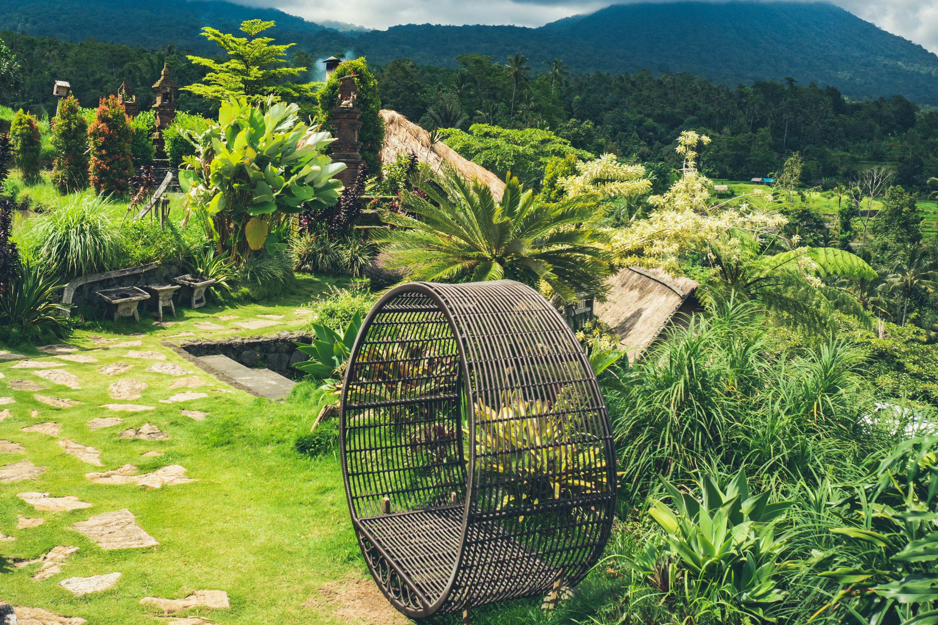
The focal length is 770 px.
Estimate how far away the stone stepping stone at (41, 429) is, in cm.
551.2
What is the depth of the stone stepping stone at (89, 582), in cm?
360.4
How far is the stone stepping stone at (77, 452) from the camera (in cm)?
518.8
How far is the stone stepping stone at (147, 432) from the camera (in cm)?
560.2
